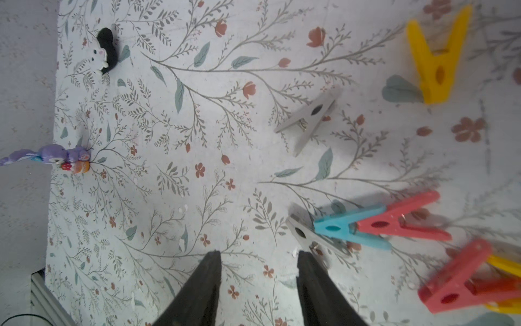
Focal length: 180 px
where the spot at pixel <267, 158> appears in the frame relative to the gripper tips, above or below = above
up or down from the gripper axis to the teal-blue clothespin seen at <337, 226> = down
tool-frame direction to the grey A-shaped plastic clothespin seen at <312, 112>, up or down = up
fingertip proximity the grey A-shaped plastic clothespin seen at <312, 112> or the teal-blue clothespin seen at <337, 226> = the teal-blue clothespin
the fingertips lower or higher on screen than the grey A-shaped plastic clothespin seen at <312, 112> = lower
